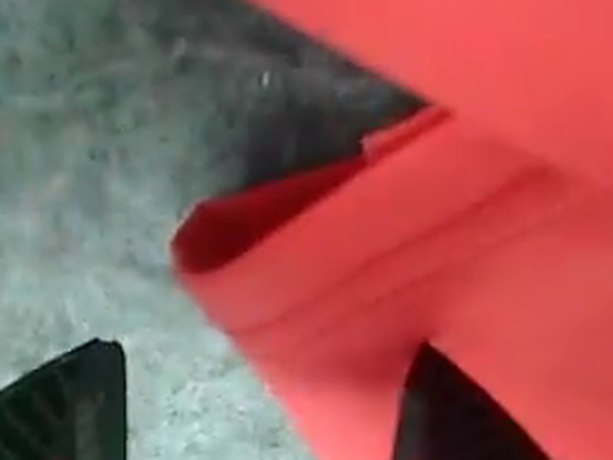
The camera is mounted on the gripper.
distance camera point [164, 257]
a: 14.4 cm
b: 42.8 cm
c: 24.8 cm
d: 73.8 cm
-> a
Next, the distance between point [3, 441] and point [306, 343].
a: 4.4 cm
b: 2.7 cm
-> a
What is the distance between the camera and point [306, 343]?
a: 13.6 cm
b: 8.6 cm
-> a
